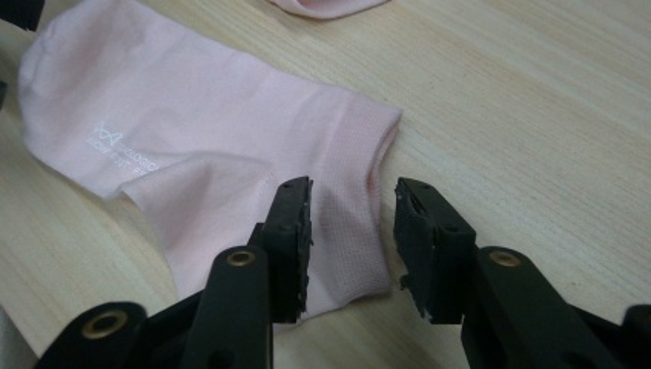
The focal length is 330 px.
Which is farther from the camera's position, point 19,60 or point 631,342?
point 19,60

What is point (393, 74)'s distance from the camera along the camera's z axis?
0.433ft

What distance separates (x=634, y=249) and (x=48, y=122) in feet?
0.72

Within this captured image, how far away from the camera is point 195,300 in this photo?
0.206ft

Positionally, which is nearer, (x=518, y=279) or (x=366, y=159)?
(x=518, y=279)

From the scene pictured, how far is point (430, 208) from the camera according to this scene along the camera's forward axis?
0.257 ft

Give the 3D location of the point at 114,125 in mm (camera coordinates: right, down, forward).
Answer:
(-87, -24, 136)

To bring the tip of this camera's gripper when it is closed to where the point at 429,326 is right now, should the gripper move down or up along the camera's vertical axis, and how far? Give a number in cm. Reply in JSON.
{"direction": "down", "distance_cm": 3.8}

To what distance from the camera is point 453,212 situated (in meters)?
0.08

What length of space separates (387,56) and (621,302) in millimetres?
114

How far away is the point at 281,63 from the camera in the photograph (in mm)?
139

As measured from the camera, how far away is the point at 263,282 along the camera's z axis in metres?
0.06

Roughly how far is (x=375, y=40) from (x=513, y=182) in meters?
0.08

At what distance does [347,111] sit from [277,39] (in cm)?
5.0

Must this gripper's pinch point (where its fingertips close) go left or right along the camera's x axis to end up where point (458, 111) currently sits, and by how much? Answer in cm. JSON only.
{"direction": "right", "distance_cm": 4.1}

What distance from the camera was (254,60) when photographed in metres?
0.14

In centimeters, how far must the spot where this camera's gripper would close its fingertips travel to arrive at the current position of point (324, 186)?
1.1

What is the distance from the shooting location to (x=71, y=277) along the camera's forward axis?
0.394 feet

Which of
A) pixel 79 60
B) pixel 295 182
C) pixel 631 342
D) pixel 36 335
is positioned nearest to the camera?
pixel 631 342

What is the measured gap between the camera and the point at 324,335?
0.10 m

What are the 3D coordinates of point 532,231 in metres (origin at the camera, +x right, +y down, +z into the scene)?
(0.068, 0.015, 0.109)

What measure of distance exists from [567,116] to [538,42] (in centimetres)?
3.3

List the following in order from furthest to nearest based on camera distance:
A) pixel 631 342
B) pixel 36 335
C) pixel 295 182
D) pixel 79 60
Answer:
pixel 79 60 → pixel 36 335 → pixel 295 182 → pixel 631 342

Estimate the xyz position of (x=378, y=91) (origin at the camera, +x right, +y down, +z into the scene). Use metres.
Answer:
(0.021, -0.036, 0.130)

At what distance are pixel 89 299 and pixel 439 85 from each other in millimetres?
150

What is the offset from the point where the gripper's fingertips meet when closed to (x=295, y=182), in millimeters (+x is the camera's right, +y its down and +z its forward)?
(-17, -7, -21)

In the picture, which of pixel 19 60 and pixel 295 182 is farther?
pixel 19 60
